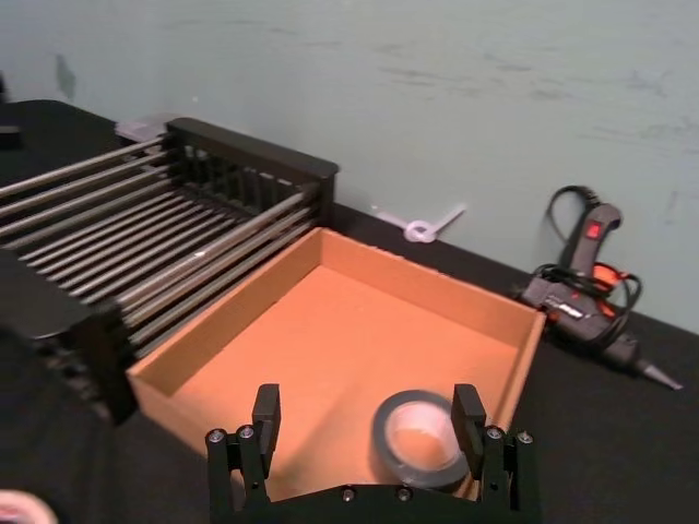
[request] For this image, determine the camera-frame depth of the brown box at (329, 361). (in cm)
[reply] 31.5 centimetres
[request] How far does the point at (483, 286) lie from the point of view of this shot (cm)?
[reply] 40.0 centimetres
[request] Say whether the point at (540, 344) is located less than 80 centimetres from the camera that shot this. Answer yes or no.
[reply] yes
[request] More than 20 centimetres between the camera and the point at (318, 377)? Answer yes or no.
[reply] yes
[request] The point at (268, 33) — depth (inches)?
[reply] 17.7 inches
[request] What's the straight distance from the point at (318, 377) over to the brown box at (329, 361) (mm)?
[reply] 16 millimetres
